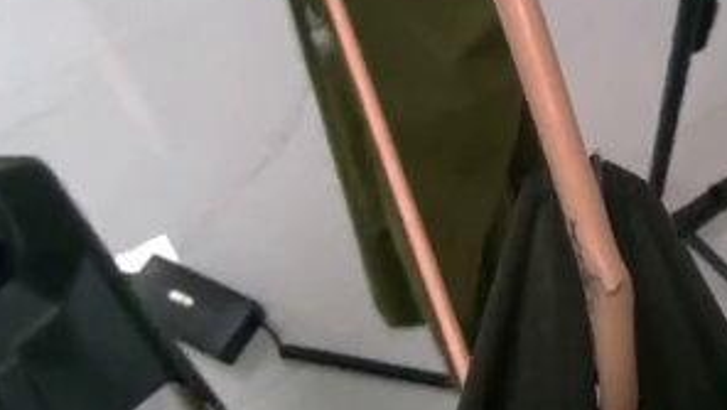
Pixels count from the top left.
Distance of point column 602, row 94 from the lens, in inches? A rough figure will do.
The depth is 54 in.
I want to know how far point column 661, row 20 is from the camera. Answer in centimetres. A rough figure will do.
Maybe 144 cm.
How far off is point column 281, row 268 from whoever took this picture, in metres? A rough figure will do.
That's 1.29 m.
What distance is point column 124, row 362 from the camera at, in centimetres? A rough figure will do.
Estimated at 47 cm.
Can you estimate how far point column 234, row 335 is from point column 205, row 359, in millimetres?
Roughly 69 mm in a straight line.
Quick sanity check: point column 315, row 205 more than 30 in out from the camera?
Yes
